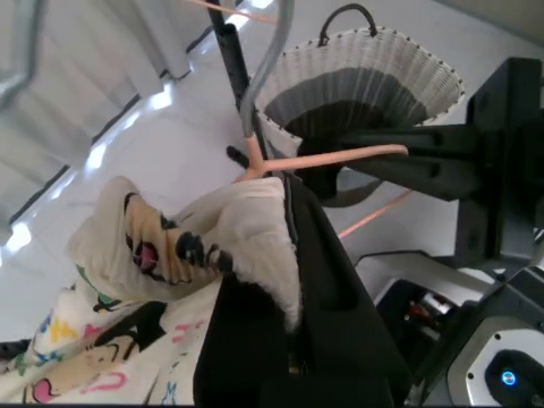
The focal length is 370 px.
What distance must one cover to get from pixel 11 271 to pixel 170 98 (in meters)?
0.885

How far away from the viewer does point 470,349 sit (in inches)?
19.29

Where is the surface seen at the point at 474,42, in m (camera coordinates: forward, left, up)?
(1.467, -0.779, 0.625)

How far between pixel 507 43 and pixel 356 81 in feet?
2.496

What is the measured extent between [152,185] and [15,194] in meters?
0.503

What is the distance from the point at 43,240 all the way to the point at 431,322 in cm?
130.8

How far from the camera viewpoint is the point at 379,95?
1.145m

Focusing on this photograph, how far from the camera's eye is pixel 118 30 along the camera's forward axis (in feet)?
3.679

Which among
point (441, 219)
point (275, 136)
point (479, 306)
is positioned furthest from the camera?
point (441, 219)

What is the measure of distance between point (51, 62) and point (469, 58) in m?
1.472

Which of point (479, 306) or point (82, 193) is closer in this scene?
point (479, 306)

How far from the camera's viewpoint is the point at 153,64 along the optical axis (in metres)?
1.331

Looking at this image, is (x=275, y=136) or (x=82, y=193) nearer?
(x=275, y=136)

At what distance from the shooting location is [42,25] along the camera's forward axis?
0.962m

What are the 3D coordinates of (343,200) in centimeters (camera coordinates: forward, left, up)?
(119.3, -22.8, 1.3)

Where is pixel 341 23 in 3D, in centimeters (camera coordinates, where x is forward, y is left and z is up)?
(151.9, -28.3, 73.9)

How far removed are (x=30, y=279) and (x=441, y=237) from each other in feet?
4.698

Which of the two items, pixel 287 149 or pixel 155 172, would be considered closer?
pixel 287 149

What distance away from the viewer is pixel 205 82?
147.2 cm

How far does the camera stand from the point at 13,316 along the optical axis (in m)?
1.228

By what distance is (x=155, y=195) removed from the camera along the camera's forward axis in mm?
1330

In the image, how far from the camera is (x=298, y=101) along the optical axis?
45.23 inches

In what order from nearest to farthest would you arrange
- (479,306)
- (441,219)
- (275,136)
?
(479,306) < (275,136) < (441,219)
